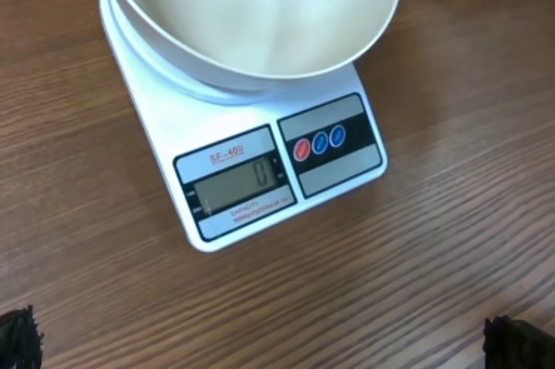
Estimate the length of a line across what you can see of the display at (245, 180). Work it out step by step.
Physical size ≈ 4.8 cm
Endpoints: (201, 200), (270, 170)
Size in pixels = √((270 − 201)² + (200 − 170)²) = 75 px
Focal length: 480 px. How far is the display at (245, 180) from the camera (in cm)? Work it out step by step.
Depth = focal length × physical size ÷ size in pixels = 480 × 4.8 ÷ 75 = 30.7 cm
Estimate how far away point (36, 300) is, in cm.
27.0
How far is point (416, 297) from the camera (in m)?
0.348
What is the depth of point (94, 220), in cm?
28.7
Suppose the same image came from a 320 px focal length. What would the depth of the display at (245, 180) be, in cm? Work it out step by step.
Depth = focal length × physical size ÷ size in pixels = 320 × 4.8 ÷ 75 = 20.5 cm
